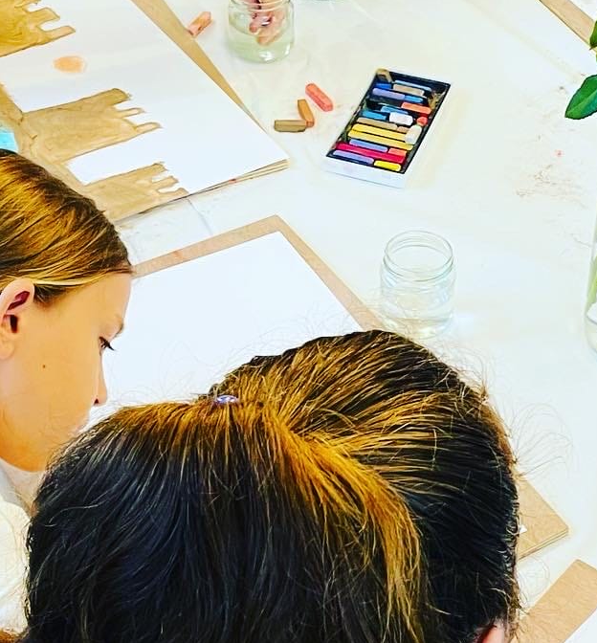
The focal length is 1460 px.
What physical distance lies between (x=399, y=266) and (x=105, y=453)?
2.33 feet

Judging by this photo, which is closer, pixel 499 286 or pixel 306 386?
pixel 306 386

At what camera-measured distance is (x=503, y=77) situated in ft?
5.61

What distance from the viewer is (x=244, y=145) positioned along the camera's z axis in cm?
160

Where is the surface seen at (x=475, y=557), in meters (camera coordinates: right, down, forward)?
(0.10, 0.13, 0.80)

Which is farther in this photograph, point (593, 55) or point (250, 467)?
point (593, 55)

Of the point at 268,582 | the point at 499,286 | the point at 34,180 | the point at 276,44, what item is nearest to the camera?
the point at 268,582

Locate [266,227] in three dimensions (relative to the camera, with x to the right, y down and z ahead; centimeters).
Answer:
(-3, -10, 151)

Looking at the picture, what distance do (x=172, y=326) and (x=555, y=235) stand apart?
0.42 meters

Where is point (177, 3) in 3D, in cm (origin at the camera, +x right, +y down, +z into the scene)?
(-15, -40, 183)

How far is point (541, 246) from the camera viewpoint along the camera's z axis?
1504 millimetres

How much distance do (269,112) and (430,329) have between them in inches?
15.4

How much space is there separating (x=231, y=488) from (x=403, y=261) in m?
0.75

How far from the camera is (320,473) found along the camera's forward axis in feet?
2.32

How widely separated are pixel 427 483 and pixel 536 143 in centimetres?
93

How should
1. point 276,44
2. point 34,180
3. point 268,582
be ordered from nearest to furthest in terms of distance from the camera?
1. point 268,582
2. point 34,180
3. point 276,44

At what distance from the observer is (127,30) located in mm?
1770

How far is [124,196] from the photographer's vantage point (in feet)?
5.06

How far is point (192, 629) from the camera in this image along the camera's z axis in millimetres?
690

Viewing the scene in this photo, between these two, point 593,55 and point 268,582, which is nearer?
point 268,582

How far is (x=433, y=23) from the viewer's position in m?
1.79

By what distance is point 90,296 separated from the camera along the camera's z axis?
1.23 m

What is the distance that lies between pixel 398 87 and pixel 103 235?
550 millimetres
